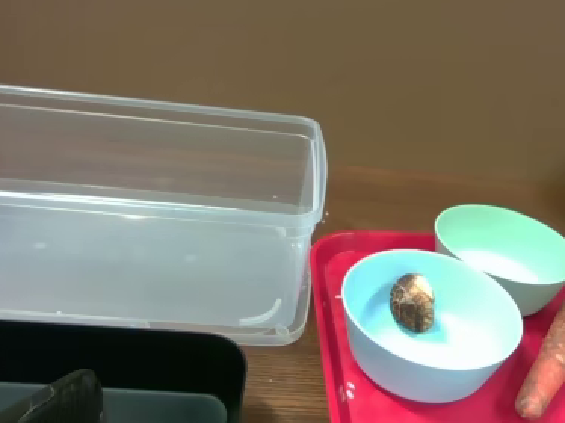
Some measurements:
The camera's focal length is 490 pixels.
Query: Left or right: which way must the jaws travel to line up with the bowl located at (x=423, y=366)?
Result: Right.
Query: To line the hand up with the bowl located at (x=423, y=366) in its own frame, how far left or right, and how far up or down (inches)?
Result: Right: 1.8 inches and down: 4.8 inches.
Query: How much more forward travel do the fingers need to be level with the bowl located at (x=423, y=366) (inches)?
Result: About 5.5 inches.
